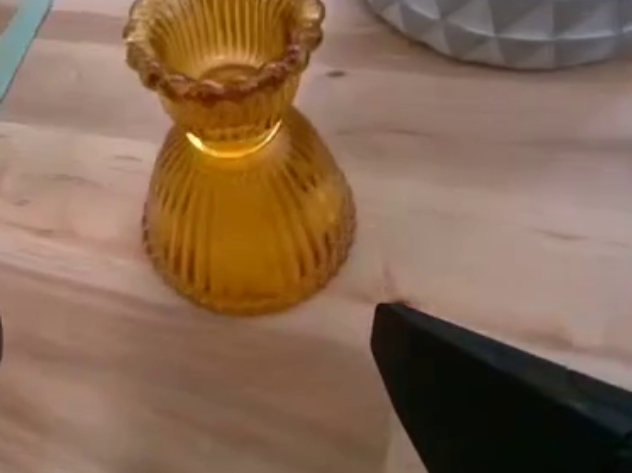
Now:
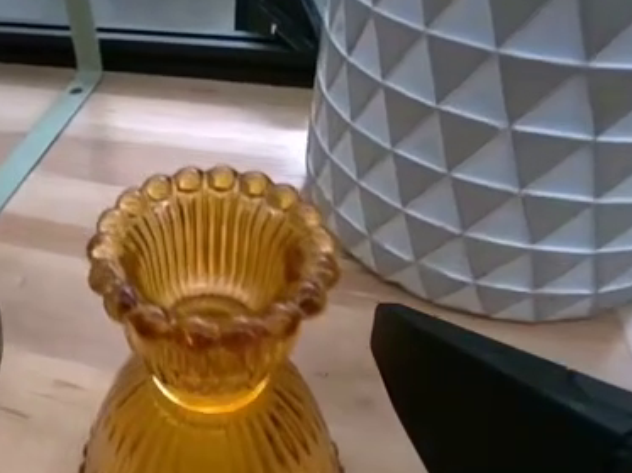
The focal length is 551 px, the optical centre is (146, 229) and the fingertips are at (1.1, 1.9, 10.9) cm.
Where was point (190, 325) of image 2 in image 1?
[203, 85]
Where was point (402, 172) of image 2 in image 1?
out of view
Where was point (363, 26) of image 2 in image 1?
out of view
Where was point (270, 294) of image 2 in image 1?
[272, 59]
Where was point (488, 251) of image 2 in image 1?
[511, 3]
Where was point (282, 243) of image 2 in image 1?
[282, 14]
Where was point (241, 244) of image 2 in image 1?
[252, 19]
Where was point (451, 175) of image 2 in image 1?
out of view
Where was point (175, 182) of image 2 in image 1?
out of view
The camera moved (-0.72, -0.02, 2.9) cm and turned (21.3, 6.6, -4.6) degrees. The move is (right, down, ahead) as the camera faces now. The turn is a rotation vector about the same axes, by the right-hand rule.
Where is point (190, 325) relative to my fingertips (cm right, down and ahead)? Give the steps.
Match in image 1: (203, 85)
Lens distortion: small
Without the rotation = (203, 85) rotated by (-21.3, -6.6, 4.6) degrees = (141, 296)
Shift in x = 141 - 190 = -49 px
Pixels from centre = 141 - 146 = -5 px
Depth = (focal length * move right - pixels from centre * move ahead) / shift = (551 * (-0.72) - (-5) * 2.9) / (-49) = (-396.72 - (-14.5)) / (-49) = -382.22 / (-49) = 7.8 cm
Right of the camera = (x - centre x) * depth / focal length = (190 - 146) * 7.8 / 551 = 0.6 cm
Down from the camera = (y - centre y) * depth / focal length = (325 - 229) * 7.8 / 551 = 1.4 cm
From the fingertips = (right, down, depth) - fingertips = (0.6, 1.4, 7.8) - (1.1, 1.9, 10.9) = (-0.5, -0.5, -3.1) cm
Would the fingertips close on that exact spot? maybe
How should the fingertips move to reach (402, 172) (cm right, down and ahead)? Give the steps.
Match in image 1: out of view, so can't triangulate
Depth by eye ~ 15.8 cm
Right of the camera = (x - centre x) * depth / focal length = (402 - 146) * 15.8 / 551 = 7.3 cm
Down from the camera = (y - centre y) * depth / focal length = (172 - 229) * 15.8 / 551 = -1.6 cm
From the fingertips = (right, down, depth) - fingertips = (7.3, -1.6, 15.8) - (1.1, 1.9, 10.9) = (6.2, -3.5, 4.9) cm
Would the fingertips close on that exact spot? no
